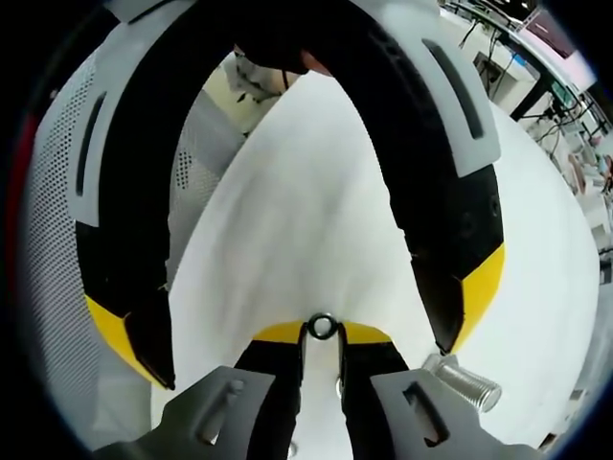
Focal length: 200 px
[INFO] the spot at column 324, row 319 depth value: 12.3 centimeters
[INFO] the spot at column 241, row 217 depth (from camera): 14.2 centimeters
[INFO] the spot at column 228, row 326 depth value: 12.2 centimeters
